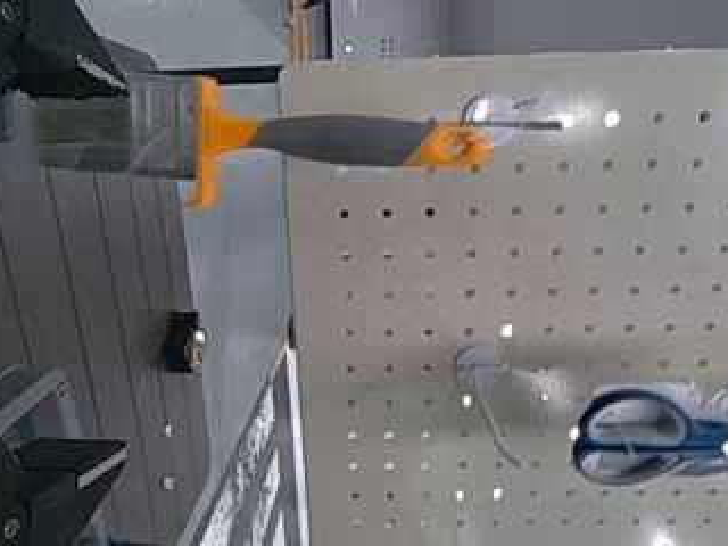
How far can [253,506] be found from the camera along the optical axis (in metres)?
3.329

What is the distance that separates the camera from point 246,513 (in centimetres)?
319.0

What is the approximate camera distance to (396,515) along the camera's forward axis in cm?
40.6

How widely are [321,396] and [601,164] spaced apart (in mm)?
255

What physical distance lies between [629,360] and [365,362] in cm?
19.4

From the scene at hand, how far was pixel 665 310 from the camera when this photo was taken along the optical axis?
1.151 ft

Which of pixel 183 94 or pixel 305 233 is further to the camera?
pixel 305 233

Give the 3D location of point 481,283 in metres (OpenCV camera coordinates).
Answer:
(0.082, 0.007, 0.347)

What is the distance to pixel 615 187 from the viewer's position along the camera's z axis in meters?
0.327

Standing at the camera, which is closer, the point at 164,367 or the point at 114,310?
the point at 114,310

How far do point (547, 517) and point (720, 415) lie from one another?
0.181 m

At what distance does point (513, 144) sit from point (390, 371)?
0.596 ft

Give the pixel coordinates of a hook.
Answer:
(519, 121)

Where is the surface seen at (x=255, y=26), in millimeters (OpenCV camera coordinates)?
(-555, -1269, 2533)

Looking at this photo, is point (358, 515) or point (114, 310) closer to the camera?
point (358, 515)

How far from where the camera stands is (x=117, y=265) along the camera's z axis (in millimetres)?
624

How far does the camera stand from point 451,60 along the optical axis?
307 millimetres

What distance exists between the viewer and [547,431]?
1.250 feet
